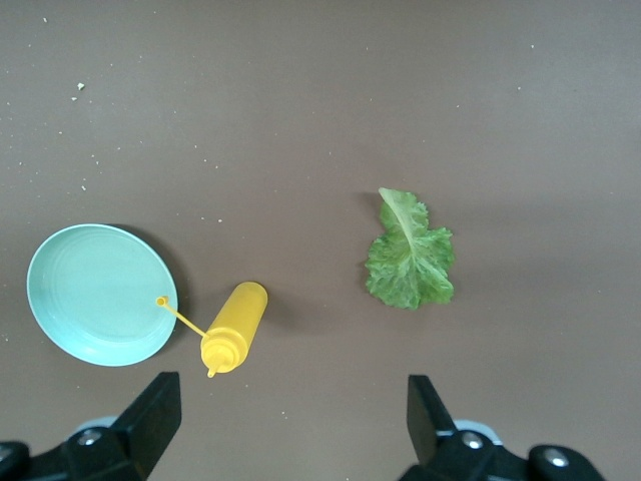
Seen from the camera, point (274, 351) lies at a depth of 21.4 inches.
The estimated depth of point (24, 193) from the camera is 19.6 inches.
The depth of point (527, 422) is 22.0 inches.
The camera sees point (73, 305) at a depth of 20.8 inches.
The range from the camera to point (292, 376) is 21.7 inches.
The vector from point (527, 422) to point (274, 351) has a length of 15.0 inches.
